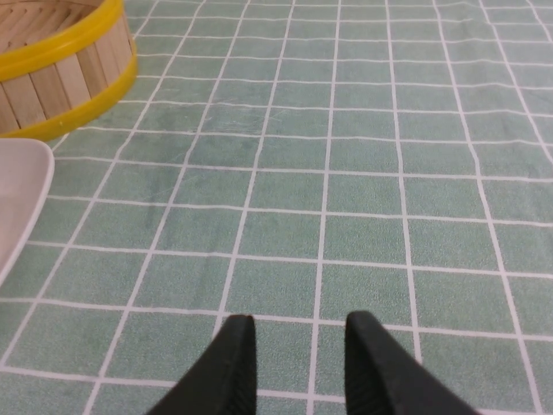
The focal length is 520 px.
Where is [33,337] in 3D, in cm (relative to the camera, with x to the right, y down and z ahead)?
(-11.9, 6.4, 25.6)

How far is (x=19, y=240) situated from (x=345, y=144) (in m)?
0.213

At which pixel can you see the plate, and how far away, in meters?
(8, 230), 0.301 meters

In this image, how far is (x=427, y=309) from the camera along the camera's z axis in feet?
0.853

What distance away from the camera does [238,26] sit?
0.516m

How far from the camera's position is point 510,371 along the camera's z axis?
9.20 inches

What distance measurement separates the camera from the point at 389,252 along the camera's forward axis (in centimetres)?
28.9

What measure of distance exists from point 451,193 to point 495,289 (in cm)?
7.5

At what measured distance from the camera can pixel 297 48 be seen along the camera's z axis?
47.7cm

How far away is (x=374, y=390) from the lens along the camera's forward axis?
88 mm

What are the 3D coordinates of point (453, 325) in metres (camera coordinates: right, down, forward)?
(0.086, 0.057, 0.253)

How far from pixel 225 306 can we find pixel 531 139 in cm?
24.4

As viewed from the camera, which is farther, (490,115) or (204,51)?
(204,51)

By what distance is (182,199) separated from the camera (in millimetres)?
328

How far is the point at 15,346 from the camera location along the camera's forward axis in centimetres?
25.2

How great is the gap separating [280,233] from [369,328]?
0.653 ft

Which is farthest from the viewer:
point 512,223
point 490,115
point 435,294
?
point 490,115

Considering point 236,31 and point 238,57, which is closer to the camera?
point 238,57
